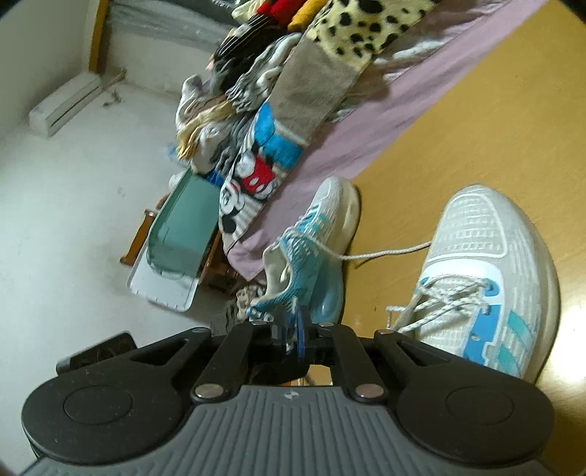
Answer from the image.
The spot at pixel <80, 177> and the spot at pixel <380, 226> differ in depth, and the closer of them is the spot at pixel <380, 226>.
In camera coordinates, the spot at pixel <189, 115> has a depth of 64.2 centimeters.
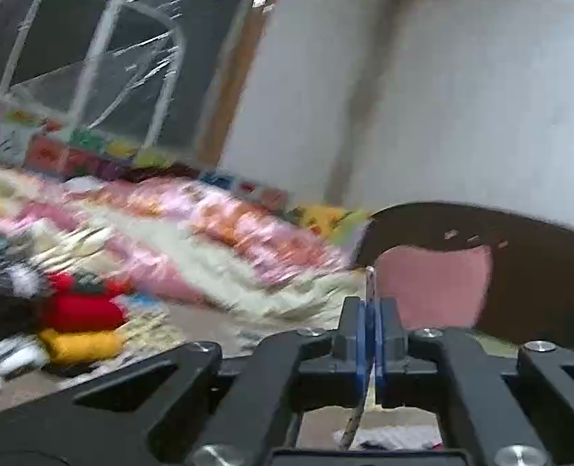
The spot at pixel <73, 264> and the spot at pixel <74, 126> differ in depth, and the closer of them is the spot at pixel <73, 264>.
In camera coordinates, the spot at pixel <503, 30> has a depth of 208.1 centimeters.
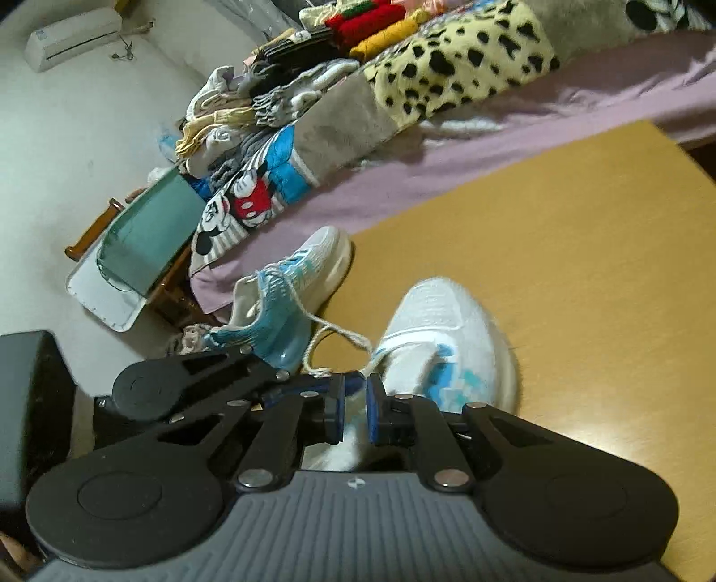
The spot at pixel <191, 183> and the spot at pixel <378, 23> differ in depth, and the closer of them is the spot at pixel <378, 23>.
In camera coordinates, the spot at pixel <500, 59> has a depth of 35.0 centimeters.
